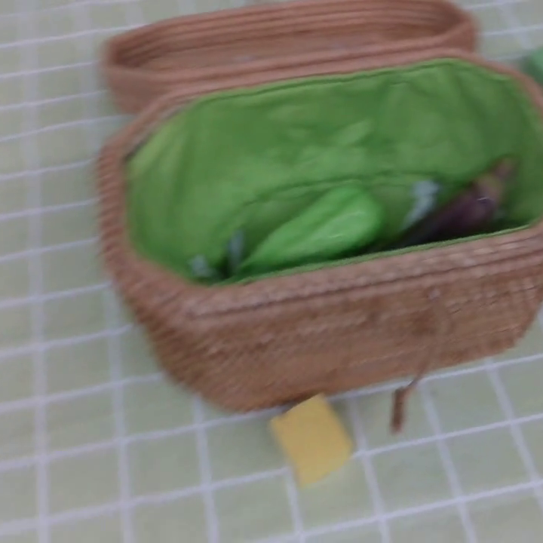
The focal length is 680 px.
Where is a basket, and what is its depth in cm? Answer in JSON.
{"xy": [335, 329], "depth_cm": 34.3}
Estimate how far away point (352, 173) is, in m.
0.468
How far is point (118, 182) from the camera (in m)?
0.358
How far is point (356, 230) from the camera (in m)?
0.428
